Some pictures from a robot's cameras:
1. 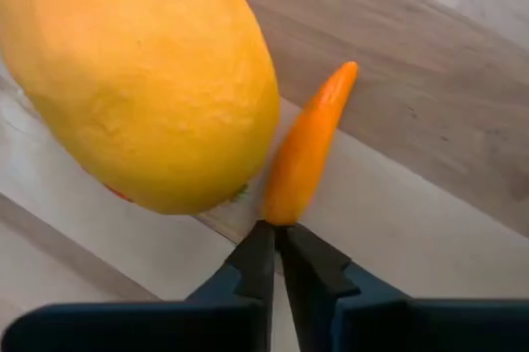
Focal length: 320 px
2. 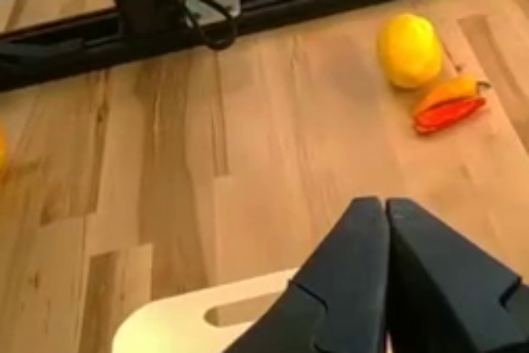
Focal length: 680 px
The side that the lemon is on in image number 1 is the left.
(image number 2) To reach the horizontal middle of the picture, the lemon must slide left.
